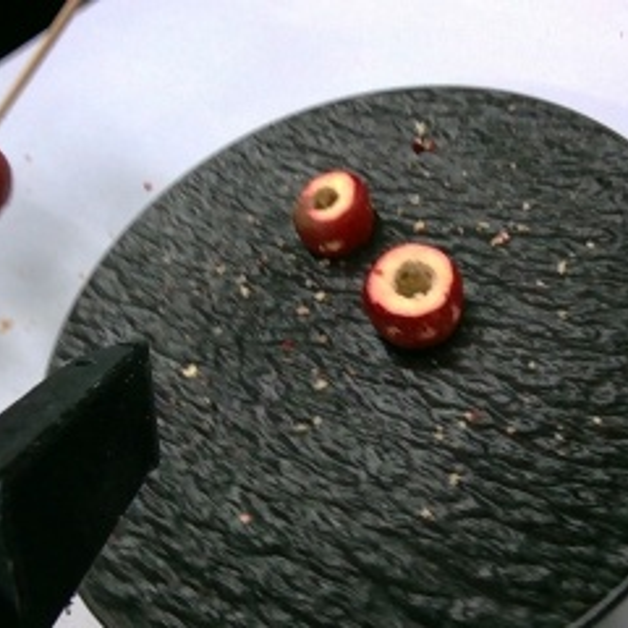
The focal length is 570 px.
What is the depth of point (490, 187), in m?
0.198
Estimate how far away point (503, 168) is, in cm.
19.9
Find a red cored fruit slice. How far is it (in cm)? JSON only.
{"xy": [412, 299], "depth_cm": 16.2}
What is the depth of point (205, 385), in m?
0.188
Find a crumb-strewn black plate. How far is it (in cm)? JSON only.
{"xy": [391, 490], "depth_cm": 15.0}
